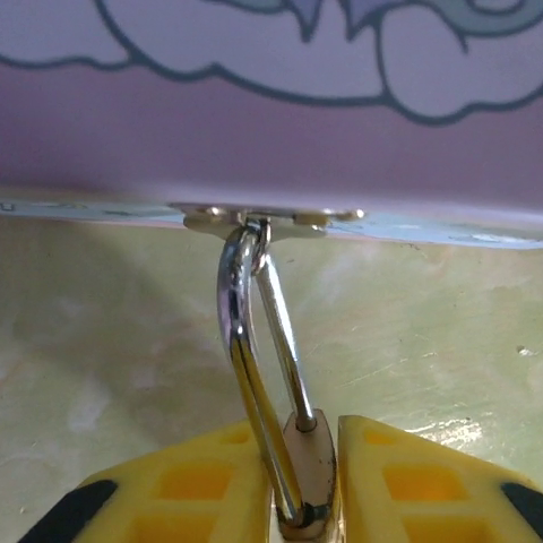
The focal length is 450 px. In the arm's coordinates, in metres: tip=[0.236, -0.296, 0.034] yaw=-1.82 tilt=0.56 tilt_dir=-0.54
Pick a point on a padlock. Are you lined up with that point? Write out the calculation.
Padlock: at (309, 458)
Going straight down, the gripper lands at: (306, 410)
Offset right in the image ≈ -0.002 m
Offset up in the image ≈ -0.005 m
Image right, in the arm's axes = (cos(yaw), sin(yaw)) = (cos(-1.82), sin(-1.82)) = (-0.247, -0.969)
Image up, in the arm's axes = (-sin(yaw), cos(yaw)) = (0.969, -0.247)
Move = offset right × image right + offset up × image up = -0.002 × (-0.247, -0.969) + (-0.005) × (0.969, -0.247) = (-0.004, 0.003) m
Target = tip + move = (0.236, -0.296) + (-0.004, 0.003) = (0.232, -0.293) m
Length of the move = √((-0.004)² + 0.003²) = 0.005 m
Lined up (within 0.02 m)? 0.005 < 0.02, so yes
